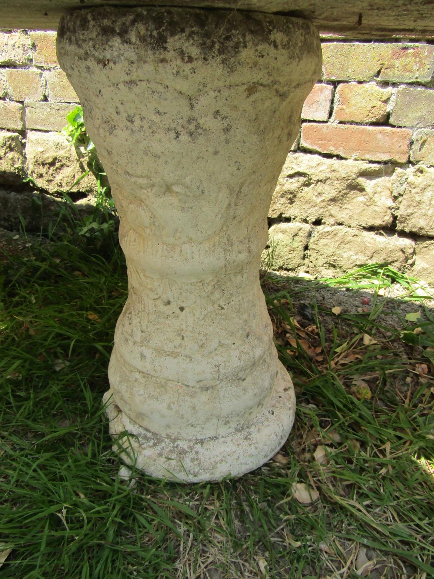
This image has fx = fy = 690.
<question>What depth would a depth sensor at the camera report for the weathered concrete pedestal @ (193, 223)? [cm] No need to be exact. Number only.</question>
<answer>90</answer>
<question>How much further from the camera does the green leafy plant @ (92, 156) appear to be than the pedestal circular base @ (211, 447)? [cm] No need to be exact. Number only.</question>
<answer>45</answer>
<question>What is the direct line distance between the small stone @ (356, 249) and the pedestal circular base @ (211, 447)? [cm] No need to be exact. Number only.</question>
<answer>61</answer>
